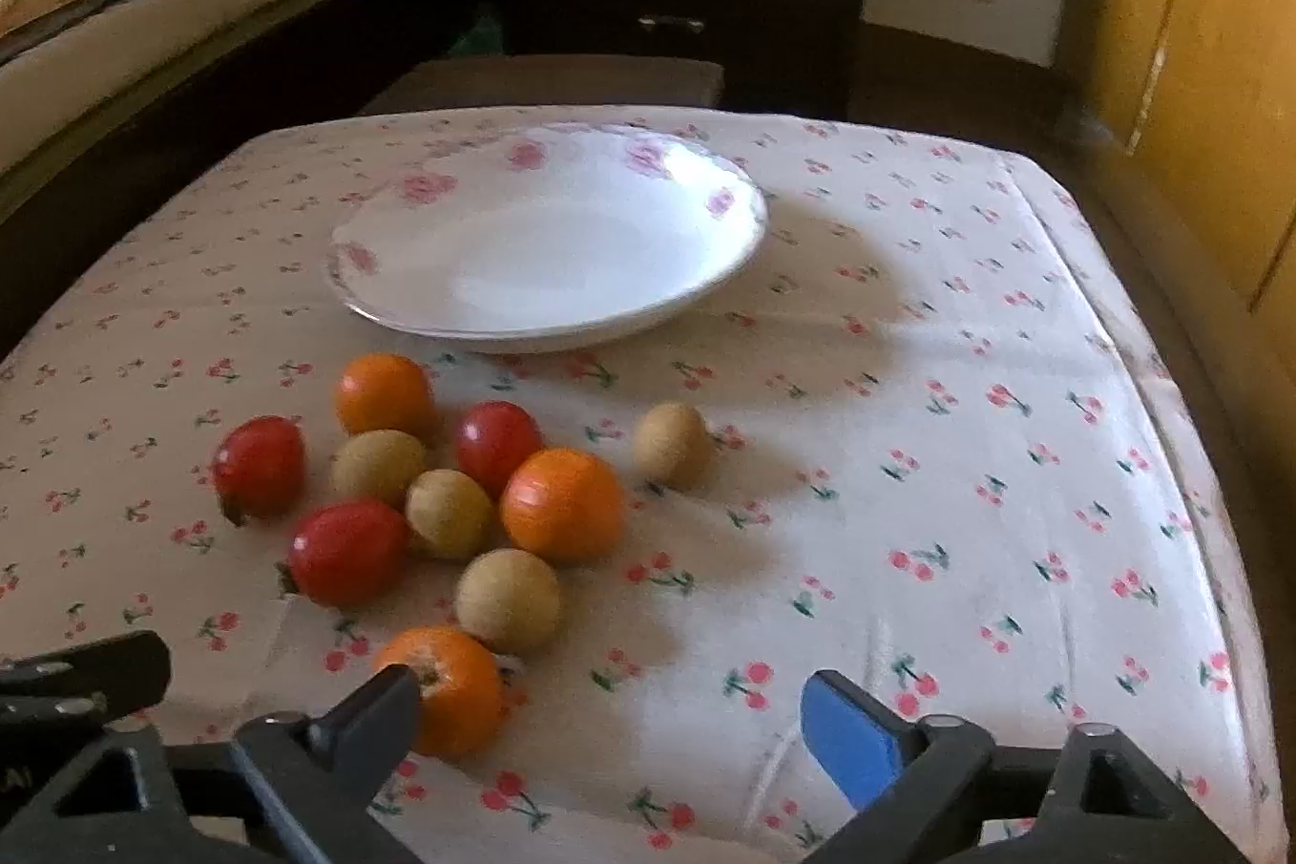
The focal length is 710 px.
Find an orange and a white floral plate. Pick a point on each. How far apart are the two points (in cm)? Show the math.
Orange: pixel (457, 670), depth ≈ 16.8 cm
White floral plate: pixel (568, 235), depth ≈ 31.3 cm
Gap across the image ≈ 16.8 cm
Depth gap = 31.3 - 16.8 = 14.5 cm
Total distance = √(gap across the image² + depth gap²) = √(16.8² + 14.5²) = 22.2 cm
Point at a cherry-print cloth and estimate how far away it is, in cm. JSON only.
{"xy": [961, 494], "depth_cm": 22.0}
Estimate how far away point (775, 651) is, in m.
0.192
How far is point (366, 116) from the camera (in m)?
0.478
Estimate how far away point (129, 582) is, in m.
0.210
